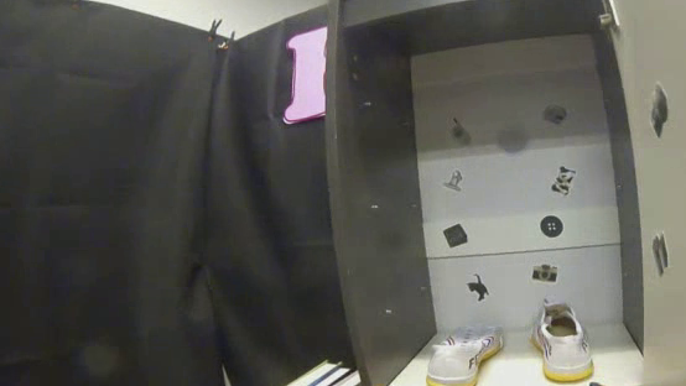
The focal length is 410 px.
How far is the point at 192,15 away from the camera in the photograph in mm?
1601

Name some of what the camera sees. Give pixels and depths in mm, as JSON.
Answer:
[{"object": "grey shoe cabinet", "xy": [368, 180], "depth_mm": 536}]

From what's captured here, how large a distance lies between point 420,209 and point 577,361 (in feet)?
1.369

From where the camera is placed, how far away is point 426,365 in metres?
0.506

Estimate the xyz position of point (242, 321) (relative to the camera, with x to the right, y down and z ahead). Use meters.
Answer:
(-0.289, 0.364, 1.009)

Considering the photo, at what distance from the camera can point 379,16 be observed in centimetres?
51.1

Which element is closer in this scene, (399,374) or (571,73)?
(399,374)

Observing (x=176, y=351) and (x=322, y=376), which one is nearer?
(x=322, y=376)

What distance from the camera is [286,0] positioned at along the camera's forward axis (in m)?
2.291

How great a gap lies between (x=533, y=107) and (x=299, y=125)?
59.2 cm

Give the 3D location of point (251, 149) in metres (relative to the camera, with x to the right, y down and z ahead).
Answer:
(-0.259, -0.139, 1.110)

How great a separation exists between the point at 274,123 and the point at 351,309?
0.770 metres

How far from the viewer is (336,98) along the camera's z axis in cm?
48.0

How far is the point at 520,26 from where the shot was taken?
57.7 centimetres

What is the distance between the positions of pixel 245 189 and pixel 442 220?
58.2 cm

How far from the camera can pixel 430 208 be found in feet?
2.344

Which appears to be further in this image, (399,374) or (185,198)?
(185,198)

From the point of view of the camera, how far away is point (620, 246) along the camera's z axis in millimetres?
527
